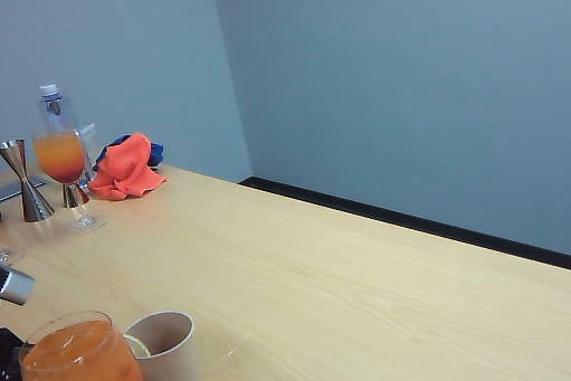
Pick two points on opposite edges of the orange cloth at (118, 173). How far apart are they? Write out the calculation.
Real size ≈ 14.2 cm
Opposite edges: (90, 188), (148, 159)
Apparent size = sqrt((148 - 90)^2 + (188 - 159)^2) = 65 px
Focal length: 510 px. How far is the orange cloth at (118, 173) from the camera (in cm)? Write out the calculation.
Depth = focal length * real size / apparent size = 510 * 14.2 / 65 = 111.4 cm
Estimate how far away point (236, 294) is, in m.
0.74
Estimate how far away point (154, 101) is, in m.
2.23
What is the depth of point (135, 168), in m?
1.13
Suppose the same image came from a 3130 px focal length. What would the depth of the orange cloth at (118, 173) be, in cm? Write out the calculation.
Depth = focal length * real size / apparent size = 3130 * 14.2 / 65 = 683.8 cm
